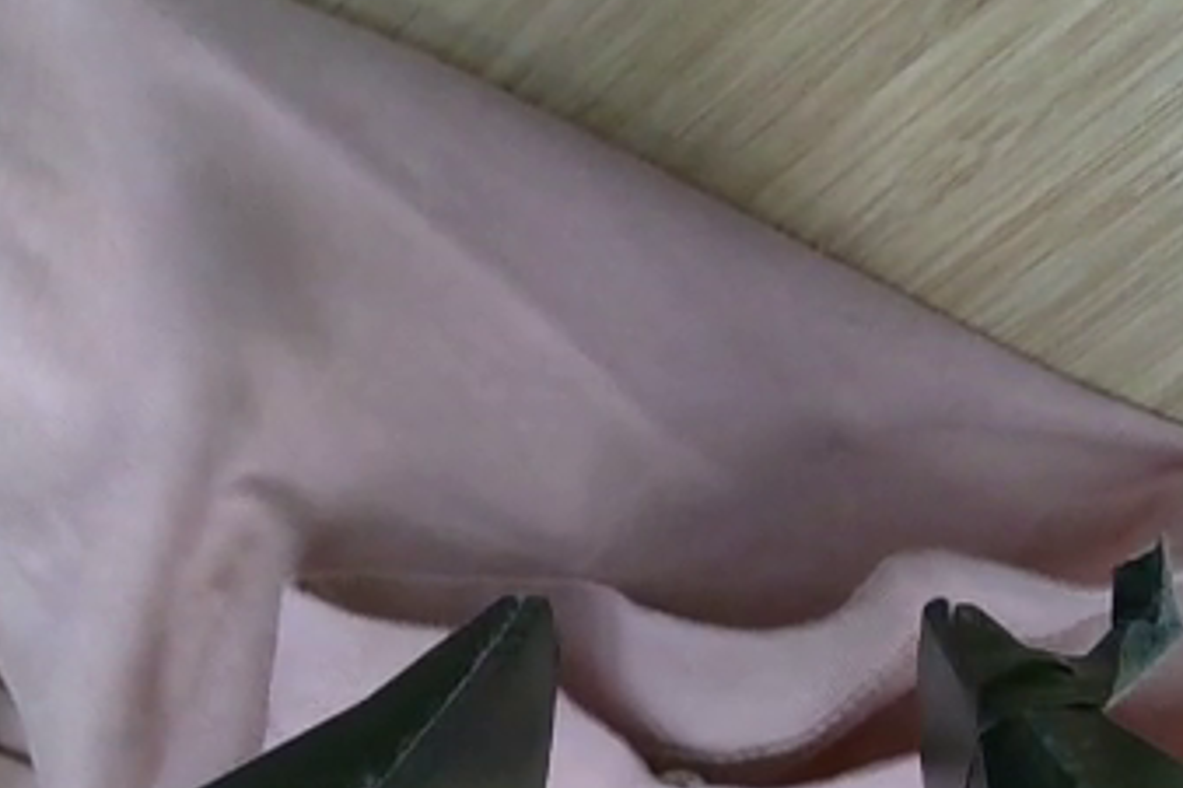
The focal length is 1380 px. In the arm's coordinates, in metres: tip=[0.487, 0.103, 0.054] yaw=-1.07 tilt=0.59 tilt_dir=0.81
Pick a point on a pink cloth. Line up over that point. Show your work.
Pink cloth: pixel (134, 344)
Where the gripper would land: (790, 530)
Offset right in the image: about -0.086 m
Offset up in the image: about 0.023 m
Image right, in the arm's axes = (cos(yaw), sin(yaw)) = (cos(-1.07), sin(-1.07)) = (0.480, -0.877)
Image up, in the arm's axes = (-sin(yaw), cos(yaw)) = (0.877, 0.480)
Move = offset right * image right + offset up * image up = -0.086 * (0.480, -0.877) + 0.023 * (0.877, 0.480) = (-0.021, 0.086) m
Goal = tip + move = (0.487, 0.103) + (-0.021, 0.086) = (0.466, 0.189) m
Distance to move = sqrt((-0.021)^2 + 0.086^2) = 0.089 m
Lined up to begin with (within 0.02 m)? 0.089 >= 0.02, so no
